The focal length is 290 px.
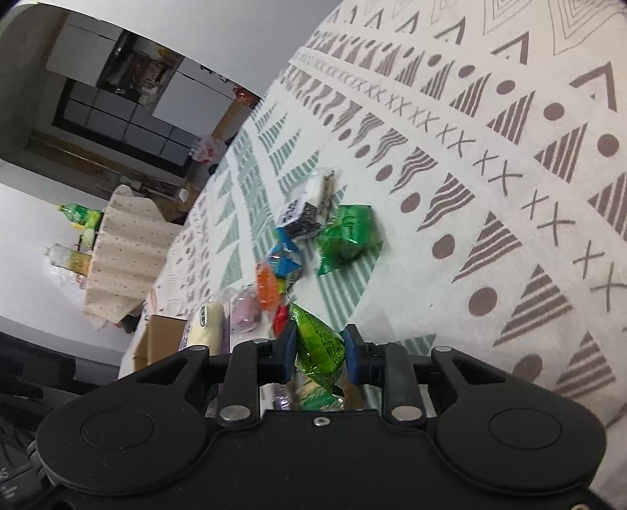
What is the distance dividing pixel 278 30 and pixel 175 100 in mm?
1538

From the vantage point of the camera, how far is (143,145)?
2749mm

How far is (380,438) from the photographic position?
0.049 metres

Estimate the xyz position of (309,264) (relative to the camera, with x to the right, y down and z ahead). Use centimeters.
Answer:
(-1.1, 0.6, 27.5)

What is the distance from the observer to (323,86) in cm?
37.0

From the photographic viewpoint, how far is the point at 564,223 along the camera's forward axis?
11.5cm

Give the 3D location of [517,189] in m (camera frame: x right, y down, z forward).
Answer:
(0.117, -0.041, 0.143)

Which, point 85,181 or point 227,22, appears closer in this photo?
point 227,22

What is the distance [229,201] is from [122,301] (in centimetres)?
75.8

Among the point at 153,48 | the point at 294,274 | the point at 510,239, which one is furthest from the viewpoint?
the point at 153,48

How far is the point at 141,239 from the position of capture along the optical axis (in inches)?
36.82

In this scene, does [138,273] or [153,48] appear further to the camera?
[153,48]

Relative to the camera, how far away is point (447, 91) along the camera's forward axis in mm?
203

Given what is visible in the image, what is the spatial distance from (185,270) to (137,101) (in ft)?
9.461

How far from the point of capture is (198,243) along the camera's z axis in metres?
0.616

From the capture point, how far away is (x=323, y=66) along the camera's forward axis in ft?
1.283

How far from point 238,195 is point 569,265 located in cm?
48.4

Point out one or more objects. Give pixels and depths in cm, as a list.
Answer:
- bright green packet (318,348): 12.4 cm
